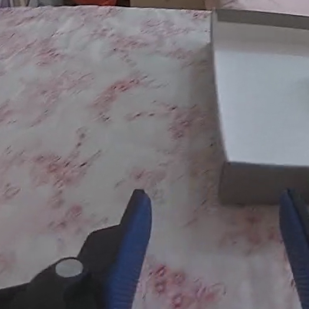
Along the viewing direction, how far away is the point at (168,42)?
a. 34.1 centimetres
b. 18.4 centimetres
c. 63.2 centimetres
a
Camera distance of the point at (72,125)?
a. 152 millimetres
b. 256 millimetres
b
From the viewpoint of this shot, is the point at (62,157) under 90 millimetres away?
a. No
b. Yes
a
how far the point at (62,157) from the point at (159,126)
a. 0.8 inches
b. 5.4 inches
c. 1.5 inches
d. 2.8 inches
d
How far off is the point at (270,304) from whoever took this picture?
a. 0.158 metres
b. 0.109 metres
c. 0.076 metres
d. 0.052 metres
a
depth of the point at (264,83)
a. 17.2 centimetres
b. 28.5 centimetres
b
